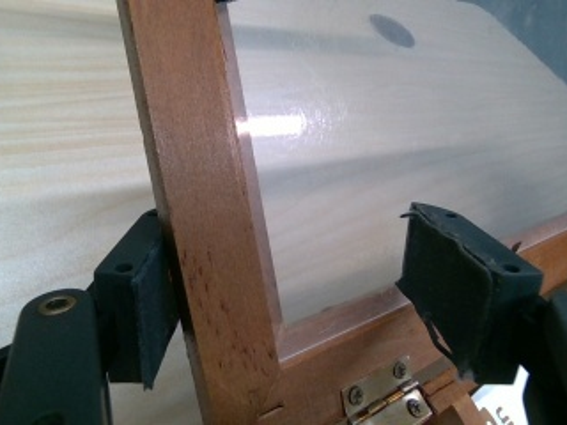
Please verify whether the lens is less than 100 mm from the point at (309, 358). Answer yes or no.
yes

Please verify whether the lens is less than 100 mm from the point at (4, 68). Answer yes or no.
no

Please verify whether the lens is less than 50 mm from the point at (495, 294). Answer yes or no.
no

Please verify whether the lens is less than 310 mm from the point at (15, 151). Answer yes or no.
yes

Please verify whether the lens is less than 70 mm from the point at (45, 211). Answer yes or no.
no

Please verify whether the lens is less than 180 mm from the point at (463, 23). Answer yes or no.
no

